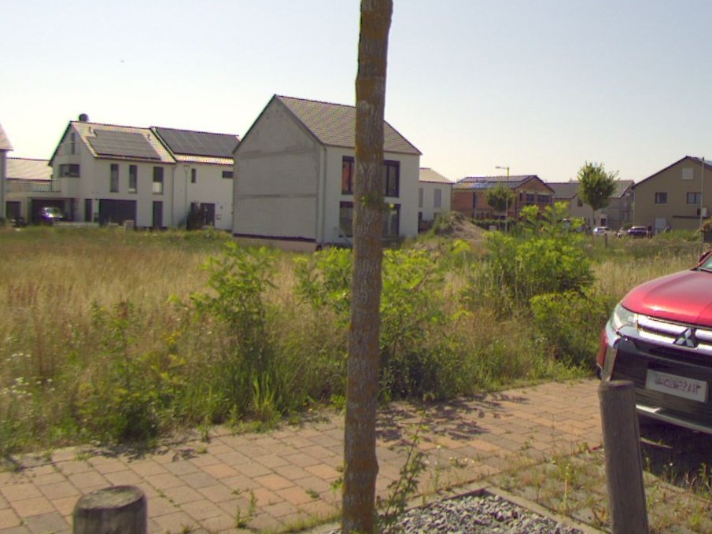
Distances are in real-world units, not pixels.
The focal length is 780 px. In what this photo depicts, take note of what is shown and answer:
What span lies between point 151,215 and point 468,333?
64306mm

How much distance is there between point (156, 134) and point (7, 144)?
1372cm

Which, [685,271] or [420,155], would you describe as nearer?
[685,271]

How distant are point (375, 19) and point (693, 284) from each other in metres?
3.29

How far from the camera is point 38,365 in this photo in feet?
20.2

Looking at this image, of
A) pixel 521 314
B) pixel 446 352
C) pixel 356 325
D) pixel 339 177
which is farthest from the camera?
pixel 339 177

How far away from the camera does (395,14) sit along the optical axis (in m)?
2.58

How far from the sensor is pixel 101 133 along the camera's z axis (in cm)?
6946

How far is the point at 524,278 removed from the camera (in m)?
8.97

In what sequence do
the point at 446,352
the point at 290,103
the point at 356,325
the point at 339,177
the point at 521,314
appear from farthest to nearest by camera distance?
the point at 290,103
the point at 339,177
the point at 521,314
the point at 446,352
the point at 356,325

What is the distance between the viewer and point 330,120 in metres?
52.7

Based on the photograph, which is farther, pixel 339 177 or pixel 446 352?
pixel 339 177

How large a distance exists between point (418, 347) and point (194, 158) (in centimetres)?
6575

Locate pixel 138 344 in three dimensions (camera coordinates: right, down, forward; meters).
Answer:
(-1.59, 0.55, 6.05)

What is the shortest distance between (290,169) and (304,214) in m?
3.46

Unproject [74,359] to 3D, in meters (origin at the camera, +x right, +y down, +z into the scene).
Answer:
(-1.96, 0.62, 5.80)

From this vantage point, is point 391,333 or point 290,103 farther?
point 290,103

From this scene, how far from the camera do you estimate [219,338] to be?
6.28 metres

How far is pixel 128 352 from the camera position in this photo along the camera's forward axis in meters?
6.25

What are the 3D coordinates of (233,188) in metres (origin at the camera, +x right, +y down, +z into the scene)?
(-8.87, -5.62, 58.71)

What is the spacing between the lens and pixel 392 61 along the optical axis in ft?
8.56

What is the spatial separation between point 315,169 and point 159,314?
43521mm

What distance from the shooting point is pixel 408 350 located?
662 centimetres
